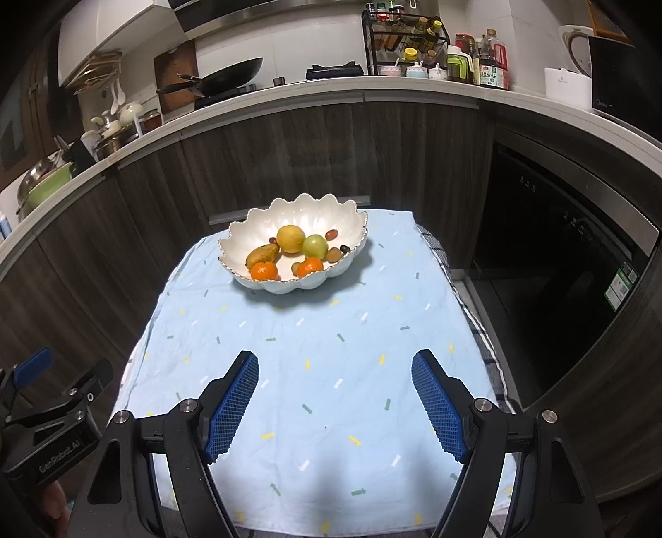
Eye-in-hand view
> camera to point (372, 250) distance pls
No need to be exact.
about 0.49 m
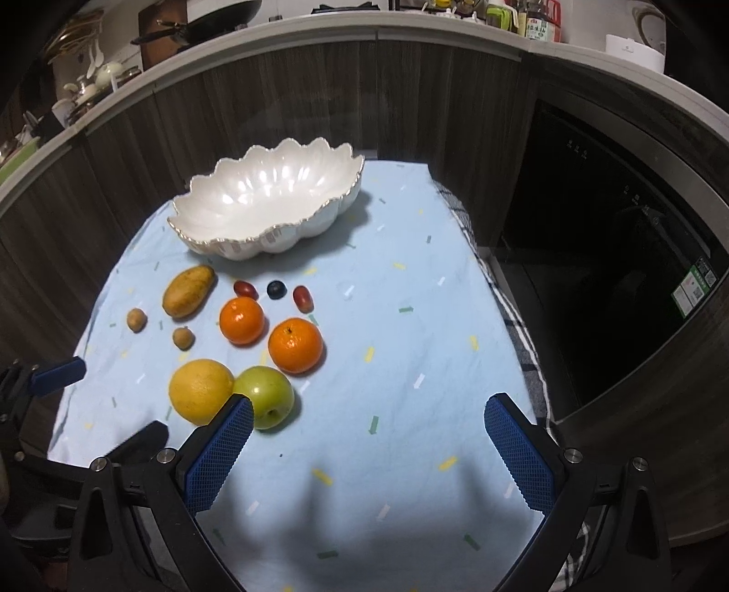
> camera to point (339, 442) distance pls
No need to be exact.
about 0.20 m
